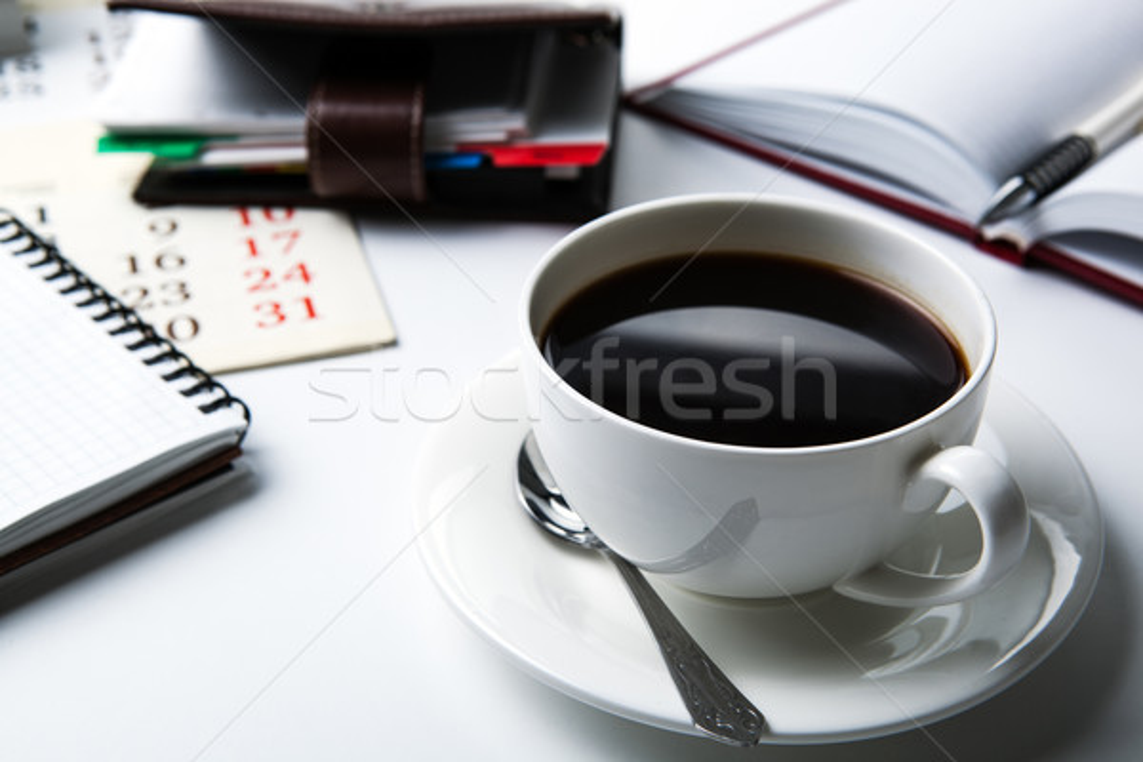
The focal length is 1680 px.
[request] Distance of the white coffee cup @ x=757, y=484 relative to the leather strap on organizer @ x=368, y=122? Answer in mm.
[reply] I get 217 millimetres.
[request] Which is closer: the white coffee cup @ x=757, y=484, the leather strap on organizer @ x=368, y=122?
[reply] That's the white coffee cup.
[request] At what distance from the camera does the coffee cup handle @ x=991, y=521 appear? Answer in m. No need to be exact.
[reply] 0.32 metres, roughly.
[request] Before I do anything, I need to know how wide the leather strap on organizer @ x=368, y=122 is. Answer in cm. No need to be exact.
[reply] It measures about 3 centimetres.
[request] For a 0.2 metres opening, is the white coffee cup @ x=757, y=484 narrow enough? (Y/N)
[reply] Y
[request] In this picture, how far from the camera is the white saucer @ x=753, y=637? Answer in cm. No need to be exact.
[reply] The depth is 35 centimetres.
